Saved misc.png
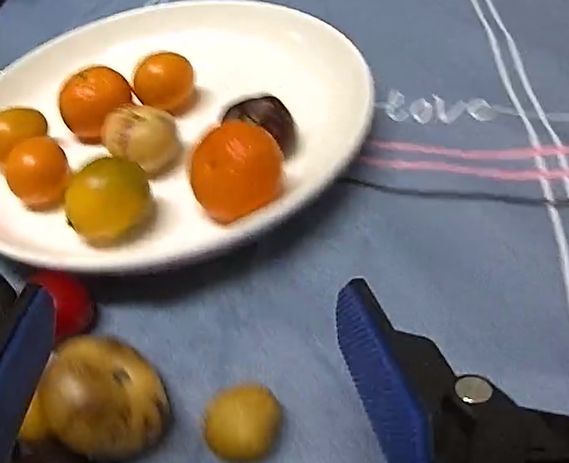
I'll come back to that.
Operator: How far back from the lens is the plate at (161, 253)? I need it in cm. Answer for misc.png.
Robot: 19.2 centimeters.
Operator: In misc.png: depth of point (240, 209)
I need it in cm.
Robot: 22.2 centimeters.
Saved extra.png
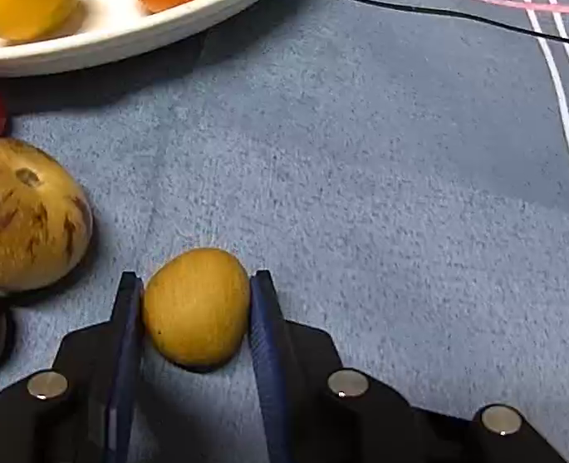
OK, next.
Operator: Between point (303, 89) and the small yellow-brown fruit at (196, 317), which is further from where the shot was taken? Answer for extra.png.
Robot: Point (303, 89).
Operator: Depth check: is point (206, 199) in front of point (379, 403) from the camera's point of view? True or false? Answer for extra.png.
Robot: False.
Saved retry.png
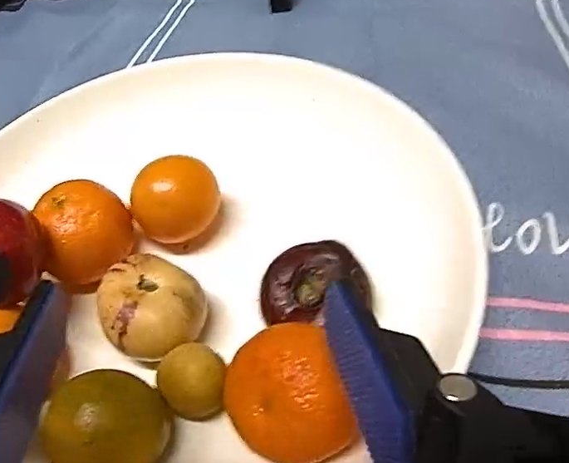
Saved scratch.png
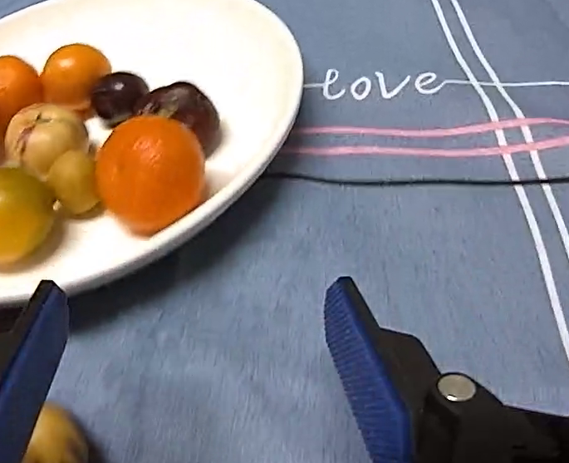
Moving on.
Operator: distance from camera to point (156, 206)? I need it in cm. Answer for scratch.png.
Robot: 18.4 centimeters.
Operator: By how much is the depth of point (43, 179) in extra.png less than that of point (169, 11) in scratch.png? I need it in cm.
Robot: 17.7 centimeters.
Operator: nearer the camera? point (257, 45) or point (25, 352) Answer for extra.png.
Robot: Point (25, 352).
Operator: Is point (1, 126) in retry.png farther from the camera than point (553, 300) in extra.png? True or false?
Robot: True.
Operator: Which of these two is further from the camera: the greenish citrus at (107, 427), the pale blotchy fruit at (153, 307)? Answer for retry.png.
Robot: The pale blotchy fruit.
